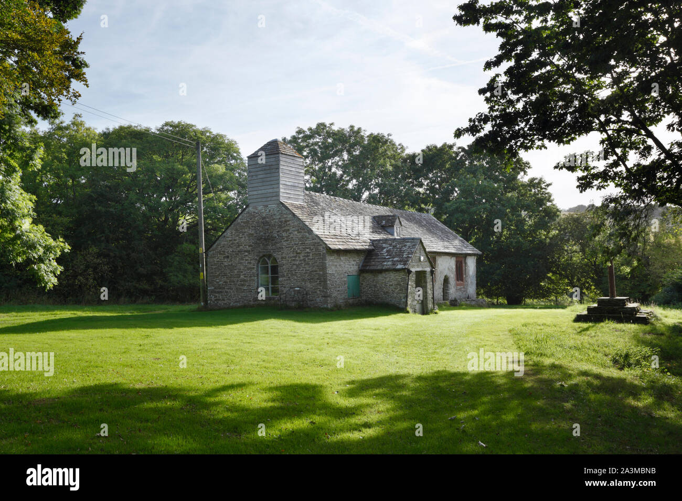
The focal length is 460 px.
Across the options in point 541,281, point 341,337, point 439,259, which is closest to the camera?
point 341,337

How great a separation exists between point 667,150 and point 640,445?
28.5ft

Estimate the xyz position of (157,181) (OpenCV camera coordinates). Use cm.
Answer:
(-1480, -555, 3725)

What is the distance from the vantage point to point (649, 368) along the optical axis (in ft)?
32.7

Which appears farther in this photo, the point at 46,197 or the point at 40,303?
the point at 46,197

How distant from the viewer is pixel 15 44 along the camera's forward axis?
10.5 m

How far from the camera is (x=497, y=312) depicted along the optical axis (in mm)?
26109

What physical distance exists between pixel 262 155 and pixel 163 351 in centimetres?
1614

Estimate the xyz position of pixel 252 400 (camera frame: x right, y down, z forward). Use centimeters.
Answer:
(-140, 238, 732)

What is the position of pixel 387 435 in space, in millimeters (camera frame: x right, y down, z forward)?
(613, 2415, 6043)

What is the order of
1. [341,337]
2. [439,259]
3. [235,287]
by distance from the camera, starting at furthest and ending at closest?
[439,259] > [235,287] > [341,337]

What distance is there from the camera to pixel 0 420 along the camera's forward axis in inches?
240

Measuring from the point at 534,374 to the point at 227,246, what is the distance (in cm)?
2072

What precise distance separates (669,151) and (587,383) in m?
6.69

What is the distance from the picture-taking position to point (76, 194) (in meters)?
37.5

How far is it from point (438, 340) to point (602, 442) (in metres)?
7.99

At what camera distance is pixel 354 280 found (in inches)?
1001

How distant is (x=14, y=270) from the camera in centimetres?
3203

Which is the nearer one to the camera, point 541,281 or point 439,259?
point 439,259

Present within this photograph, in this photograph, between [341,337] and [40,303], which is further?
[40,303]

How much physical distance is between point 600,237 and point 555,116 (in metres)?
5.85

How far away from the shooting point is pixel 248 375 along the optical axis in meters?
9.04

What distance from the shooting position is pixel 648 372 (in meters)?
9.61
